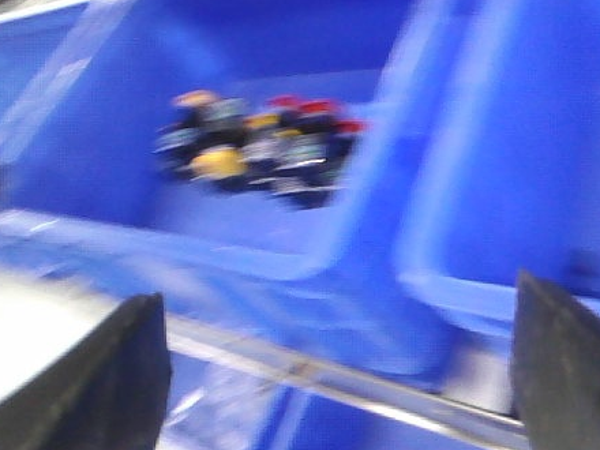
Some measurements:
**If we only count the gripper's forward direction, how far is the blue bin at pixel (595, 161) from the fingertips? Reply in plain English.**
About 346 millimetres along the axis.

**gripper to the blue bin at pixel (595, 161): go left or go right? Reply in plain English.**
I'd say right.

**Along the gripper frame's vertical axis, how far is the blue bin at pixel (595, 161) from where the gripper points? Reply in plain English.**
It's 102 millimetres down in the gripper's frame.

